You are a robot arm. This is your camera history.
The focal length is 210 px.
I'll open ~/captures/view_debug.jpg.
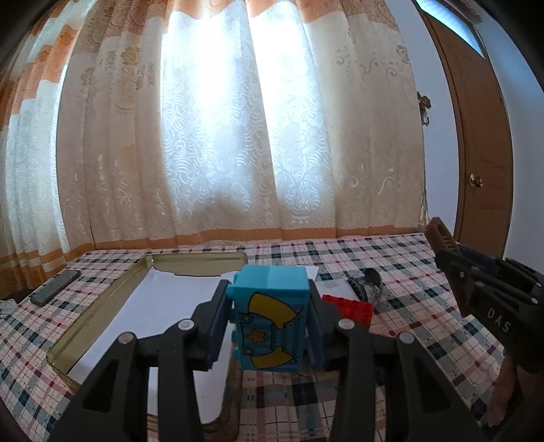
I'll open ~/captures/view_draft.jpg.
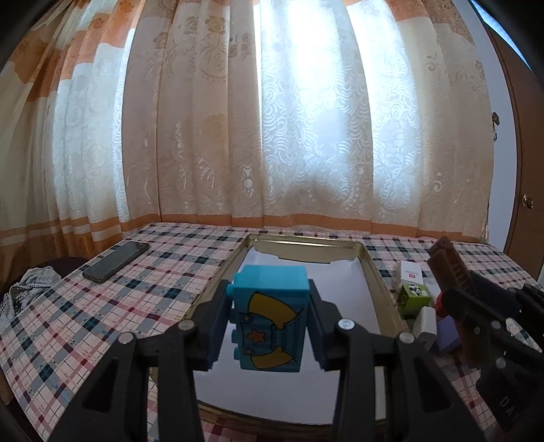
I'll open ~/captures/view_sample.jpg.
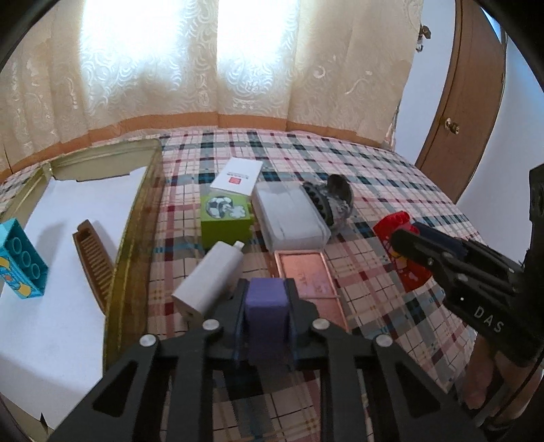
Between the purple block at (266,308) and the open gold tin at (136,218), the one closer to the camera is the purple block.
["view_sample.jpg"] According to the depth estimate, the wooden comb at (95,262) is 4.5 in from the camera.
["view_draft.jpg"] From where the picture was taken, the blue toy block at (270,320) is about 3.9 in away.
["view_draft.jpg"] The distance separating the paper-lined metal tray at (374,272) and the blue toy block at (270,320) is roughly 8.2 in.
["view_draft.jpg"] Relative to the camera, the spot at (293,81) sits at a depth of 15.6 in.
